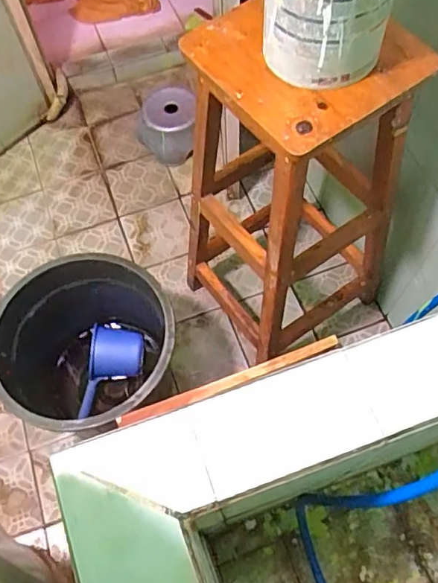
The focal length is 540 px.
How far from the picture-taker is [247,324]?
1.37m

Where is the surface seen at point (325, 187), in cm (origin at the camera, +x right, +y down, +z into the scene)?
(36.2, -35.6, 182.8)

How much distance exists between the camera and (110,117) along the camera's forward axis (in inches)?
80.50

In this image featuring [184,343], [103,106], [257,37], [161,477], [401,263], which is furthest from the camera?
[103,106]

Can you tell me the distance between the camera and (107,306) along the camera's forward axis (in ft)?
4.73

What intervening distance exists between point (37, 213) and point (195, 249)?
2.132 ft

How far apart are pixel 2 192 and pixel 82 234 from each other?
0.38 meters

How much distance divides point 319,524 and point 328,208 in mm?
1078

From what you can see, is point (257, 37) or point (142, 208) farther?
point (142, 208)

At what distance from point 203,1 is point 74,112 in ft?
2.68

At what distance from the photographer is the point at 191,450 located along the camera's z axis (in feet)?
1.98

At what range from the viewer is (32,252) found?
1.71 metres

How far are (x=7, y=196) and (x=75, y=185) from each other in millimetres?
243

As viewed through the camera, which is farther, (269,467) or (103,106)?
(103,106)

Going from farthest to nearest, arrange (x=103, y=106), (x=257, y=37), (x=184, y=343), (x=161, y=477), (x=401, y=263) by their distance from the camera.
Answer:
(x=103, y=106) > (x=184, y=343) > (x=401, y=263) > (x=257, y=37) > (x=161, y=477)

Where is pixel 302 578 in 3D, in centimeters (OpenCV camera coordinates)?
(17.2, 59.7, 112.2)

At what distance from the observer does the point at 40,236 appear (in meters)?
1.72

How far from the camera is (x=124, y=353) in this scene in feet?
4.54

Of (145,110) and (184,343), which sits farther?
(145,110)

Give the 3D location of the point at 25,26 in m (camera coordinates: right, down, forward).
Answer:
(-0.739, -1.013, 2.021)

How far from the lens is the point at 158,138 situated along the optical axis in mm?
1808

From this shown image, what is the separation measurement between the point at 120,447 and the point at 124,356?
794 millimetres

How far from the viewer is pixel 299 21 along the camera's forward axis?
696 mm
